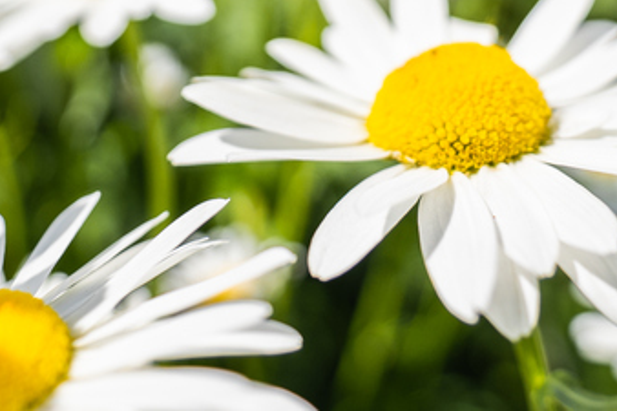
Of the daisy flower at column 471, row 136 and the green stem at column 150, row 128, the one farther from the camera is the green stem.
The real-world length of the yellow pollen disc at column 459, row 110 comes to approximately 1.6cm.
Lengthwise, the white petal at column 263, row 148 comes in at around 1.8cm.
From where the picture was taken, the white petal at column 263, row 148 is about 9.2cm away.
